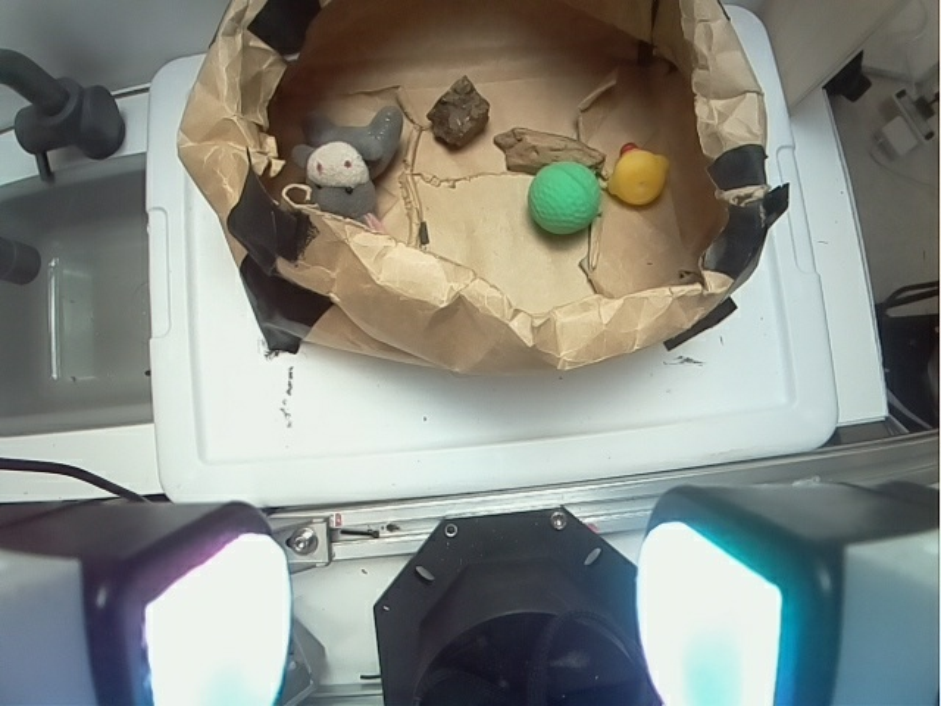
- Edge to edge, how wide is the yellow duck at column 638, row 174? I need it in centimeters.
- The yellow duck at column 638, row 174 measures 3.0 centimeters across.
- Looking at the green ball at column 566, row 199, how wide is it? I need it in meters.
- The real-world width of the green ball at column 566, row 199 is close to 0.040 meters.
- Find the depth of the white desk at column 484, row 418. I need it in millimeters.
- The estimated depth of the white desk at column 484, row 418 from the camera is 285 millimeters.
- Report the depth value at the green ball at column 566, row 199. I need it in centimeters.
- Measured from the camera, the green ball at column 566, row 199 is 26.6 centimeters away.
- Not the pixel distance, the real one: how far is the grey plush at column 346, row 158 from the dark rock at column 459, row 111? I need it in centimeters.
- As the crow flies, the grey plush at column 346, row 158 to the dark rock at column 459, row 111 is 7.5 centimeters.
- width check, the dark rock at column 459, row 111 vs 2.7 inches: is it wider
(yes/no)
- No
